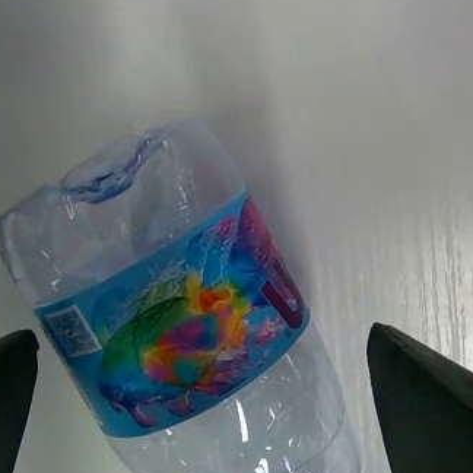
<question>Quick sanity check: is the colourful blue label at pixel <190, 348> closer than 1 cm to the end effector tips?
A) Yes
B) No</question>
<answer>B</answer>
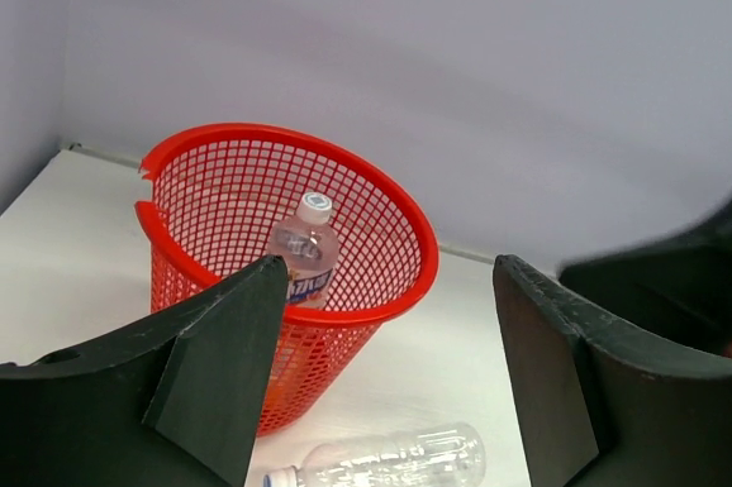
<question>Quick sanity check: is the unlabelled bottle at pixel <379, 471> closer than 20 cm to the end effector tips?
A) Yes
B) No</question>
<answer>B</answer>
